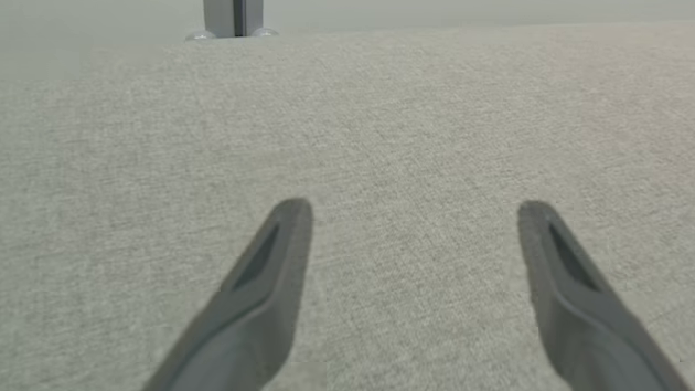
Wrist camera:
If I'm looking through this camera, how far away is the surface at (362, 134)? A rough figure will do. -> 24cm
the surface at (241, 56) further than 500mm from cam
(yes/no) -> no
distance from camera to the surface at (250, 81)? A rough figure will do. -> 28cm
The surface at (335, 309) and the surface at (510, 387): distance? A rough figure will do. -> 6cm
